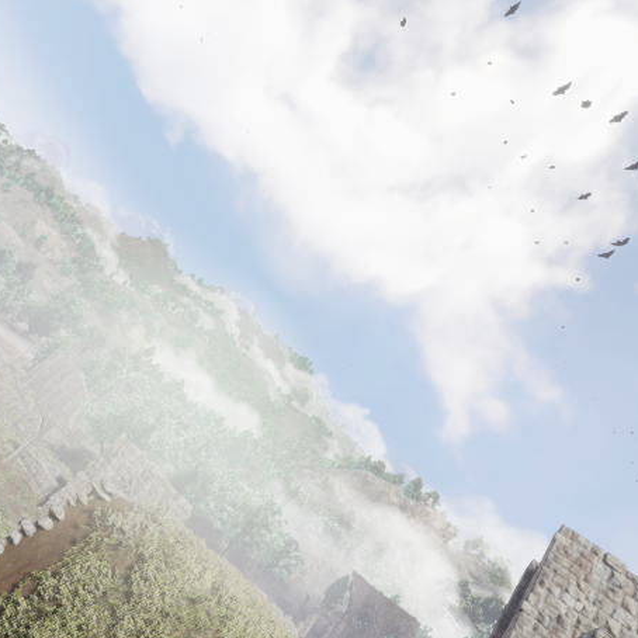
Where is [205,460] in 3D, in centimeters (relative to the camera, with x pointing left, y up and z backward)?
(1403, -1701, -5446)

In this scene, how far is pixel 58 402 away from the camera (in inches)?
2039

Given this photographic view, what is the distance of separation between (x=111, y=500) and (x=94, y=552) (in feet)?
4.59

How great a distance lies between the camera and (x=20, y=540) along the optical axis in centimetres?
842

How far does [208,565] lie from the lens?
8802mm

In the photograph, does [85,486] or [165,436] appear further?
[165,436]

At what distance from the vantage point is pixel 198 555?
9.07m

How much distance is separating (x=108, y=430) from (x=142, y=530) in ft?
112

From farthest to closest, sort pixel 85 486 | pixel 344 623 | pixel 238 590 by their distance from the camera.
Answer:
pixel 344 623, pixel 85 486, pixel 238 590

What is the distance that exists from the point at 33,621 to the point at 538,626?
15.0 meters

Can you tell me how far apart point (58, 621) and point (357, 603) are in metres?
59.2

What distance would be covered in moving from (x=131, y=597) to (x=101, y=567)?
2.85ft

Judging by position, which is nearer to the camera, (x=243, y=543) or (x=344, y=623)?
(x=243, y=543)

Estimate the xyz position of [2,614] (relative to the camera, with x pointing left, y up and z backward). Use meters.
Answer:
(5.19, -4.80, -7.12)

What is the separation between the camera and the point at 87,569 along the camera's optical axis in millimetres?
7913

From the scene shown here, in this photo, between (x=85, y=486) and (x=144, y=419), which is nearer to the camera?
(x=85, y=486)

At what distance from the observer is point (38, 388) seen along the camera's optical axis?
53.9 m

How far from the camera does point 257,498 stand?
54810 mm

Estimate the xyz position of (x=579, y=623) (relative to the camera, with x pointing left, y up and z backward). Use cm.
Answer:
(-809, -957, -1585)

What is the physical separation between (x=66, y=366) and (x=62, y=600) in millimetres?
56373

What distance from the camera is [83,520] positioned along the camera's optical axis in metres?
8.81

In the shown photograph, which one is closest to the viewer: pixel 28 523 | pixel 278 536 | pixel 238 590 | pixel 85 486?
pixel 28 523

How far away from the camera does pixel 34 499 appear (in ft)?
82.2
